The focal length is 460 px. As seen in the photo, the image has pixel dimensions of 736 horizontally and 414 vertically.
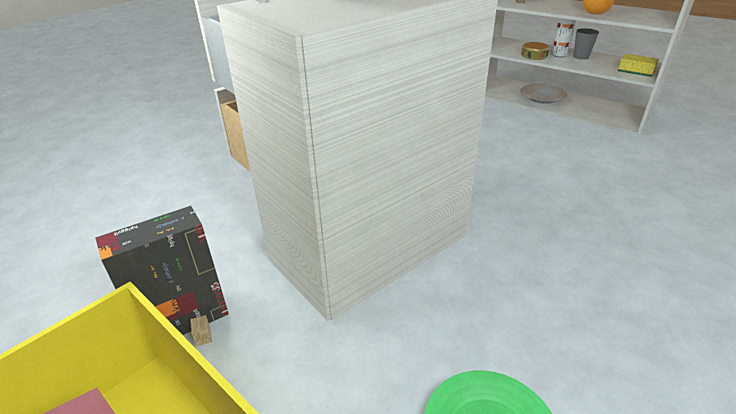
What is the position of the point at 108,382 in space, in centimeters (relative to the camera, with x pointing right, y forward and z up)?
(-41.3, 73.3, -27.9)

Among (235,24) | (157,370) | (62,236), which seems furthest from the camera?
(62,236)

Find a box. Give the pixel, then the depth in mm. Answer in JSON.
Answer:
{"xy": [167, 266], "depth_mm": 741}

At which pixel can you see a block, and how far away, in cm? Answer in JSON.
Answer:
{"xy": [200, 330], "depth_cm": 79.2}

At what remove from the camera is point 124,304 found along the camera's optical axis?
701 mm

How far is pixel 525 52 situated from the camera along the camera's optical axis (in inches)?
58.91

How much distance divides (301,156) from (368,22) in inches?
7.96

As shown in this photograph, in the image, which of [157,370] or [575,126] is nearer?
[157,370]

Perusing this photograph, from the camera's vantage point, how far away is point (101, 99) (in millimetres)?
1716

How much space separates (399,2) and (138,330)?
2.129 feet

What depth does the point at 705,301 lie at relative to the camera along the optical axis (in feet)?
2.844

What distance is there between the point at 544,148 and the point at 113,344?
3.847ft

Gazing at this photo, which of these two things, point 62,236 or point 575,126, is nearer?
point 62,236

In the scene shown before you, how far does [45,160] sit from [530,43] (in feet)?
5.076

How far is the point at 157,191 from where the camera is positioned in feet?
3.965

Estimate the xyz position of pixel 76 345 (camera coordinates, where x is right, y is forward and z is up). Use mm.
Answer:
(-422, 668, -200)

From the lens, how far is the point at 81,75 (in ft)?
6.322

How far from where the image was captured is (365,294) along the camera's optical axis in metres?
0.883

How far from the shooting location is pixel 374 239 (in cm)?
82.4
